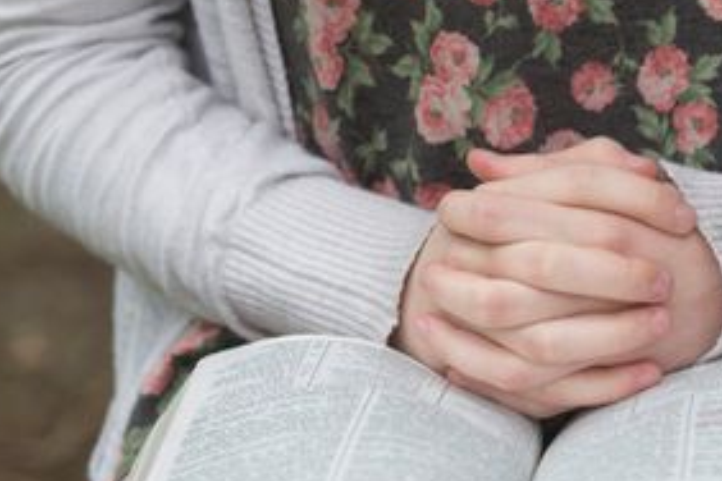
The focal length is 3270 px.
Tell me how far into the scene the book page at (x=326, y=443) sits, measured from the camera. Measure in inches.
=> 44.0 inches
